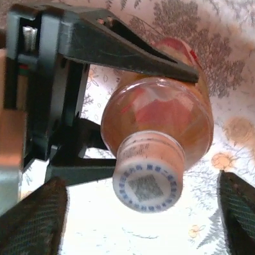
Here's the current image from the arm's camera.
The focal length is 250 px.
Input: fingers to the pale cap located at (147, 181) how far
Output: Roughly 5 mm
